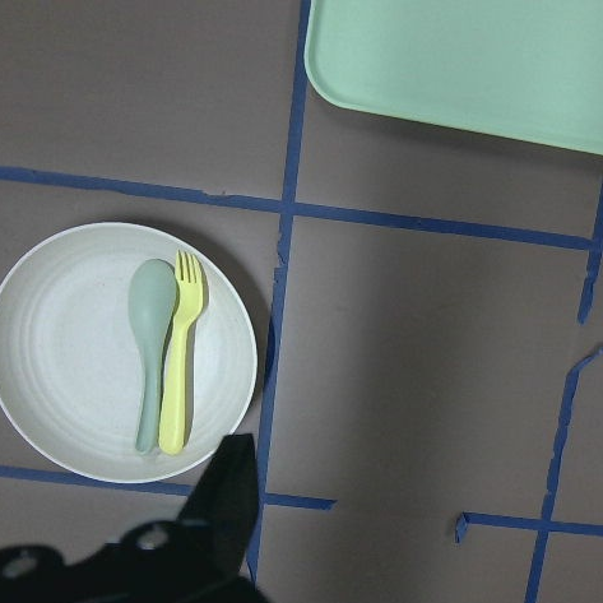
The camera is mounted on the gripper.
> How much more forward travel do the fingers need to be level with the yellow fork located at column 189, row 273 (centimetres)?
28.4
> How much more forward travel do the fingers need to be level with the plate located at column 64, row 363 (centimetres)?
29.1
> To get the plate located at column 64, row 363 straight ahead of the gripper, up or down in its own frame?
down
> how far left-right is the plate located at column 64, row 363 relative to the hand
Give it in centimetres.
left by 27.3
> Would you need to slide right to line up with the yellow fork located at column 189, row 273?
nope
